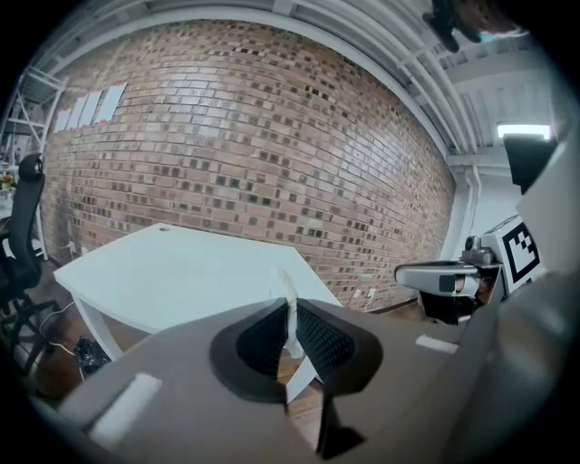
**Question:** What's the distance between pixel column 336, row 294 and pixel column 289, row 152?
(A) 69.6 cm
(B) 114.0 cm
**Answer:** B

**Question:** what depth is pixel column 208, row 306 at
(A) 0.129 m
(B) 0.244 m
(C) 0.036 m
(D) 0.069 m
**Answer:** B

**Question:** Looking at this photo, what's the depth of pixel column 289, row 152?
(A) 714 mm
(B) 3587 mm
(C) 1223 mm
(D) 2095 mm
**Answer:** A

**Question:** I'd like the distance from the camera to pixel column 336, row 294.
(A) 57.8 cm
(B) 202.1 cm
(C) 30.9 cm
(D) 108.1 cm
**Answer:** D

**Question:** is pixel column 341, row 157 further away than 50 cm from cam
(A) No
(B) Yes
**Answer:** B

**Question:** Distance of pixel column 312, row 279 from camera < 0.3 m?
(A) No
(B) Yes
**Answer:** A

